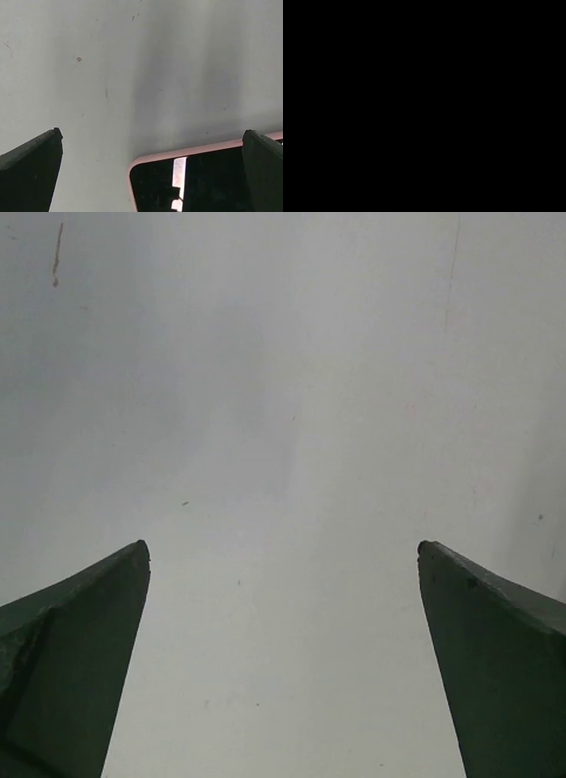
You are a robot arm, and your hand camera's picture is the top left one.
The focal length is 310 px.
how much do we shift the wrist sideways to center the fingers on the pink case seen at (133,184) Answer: For the pink case seen at (133,184): 0.6 inches to the left.
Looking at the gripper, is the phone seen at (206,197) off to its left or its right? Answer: The answer is right.
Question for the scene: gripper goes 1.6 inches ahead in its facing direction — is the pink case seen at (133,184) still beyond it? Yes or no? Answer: No.
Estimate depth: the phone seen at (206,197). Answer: About 9.6 inches.
